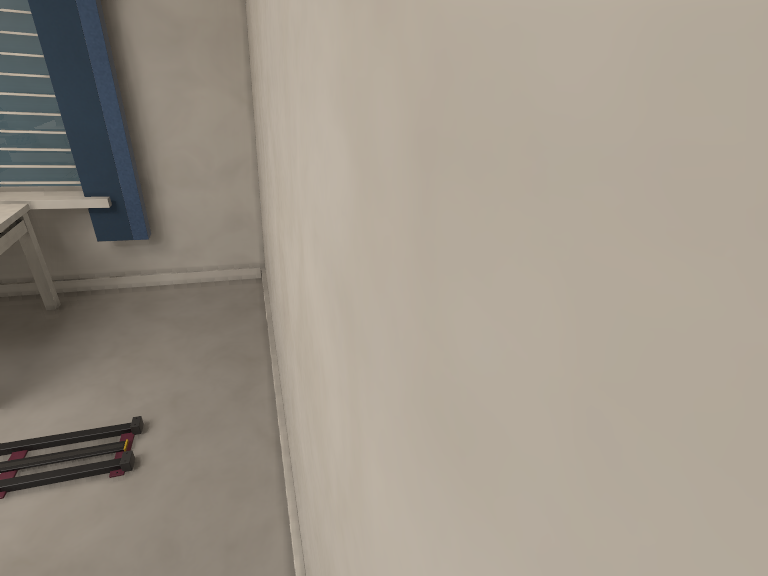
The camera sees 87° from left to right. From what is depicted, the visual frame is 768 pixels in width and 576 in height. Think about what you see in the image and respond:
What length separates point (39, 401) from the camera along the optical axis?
2181mm

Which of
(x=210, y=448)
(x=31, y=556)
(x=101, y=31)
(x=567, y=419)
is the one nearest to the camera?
(x=567, y=419)

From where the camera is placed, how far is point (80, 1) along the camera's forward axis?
7.495 ft

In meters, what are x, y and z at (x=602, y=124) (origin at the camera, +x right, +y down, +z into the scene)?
(0.052, -0.039, 0.096)

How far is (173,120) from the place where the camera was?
2814 millimetres

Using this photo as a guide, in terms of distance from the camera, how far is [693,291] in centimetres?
8.0

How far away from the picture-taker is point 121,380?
92.96 inches

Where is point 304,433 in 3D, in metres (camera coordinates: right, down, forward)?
(-0.197, 0.361, 1.002)

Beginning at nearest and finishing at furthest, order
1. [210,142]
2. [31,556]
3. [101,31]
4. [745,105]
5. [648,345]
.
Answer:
[745,105] < [648,345] < [31,556] < [101,31] < [210,142]

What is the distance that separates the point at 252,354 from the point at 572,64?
275.2 cm

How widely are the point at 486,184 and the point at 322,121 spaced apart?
33.8 centimetres

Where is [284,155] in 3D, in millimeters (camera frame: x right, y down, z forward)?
(-220, -292, 892)

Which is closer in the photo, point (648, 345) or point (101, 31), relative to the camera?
point (648, 345)

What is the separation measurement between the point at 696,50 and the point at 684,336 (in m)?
0.055

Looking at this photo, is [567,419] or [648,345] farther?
[567,419]

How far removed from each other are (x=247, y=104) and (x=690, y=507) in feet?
10.826

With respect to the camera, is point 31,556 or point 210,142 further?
point 210,142

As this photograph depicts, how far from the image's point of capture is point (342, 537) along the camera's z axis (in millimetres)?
546

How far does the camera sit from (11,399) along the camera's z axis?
217.8 cm

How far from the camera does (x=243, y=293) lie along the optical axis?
3308 millimetres

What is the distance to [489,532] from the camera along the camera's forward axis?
164mm

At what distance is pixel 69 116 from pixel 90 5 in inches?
25.58

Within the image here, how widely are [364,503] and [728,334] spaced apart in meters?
0.385
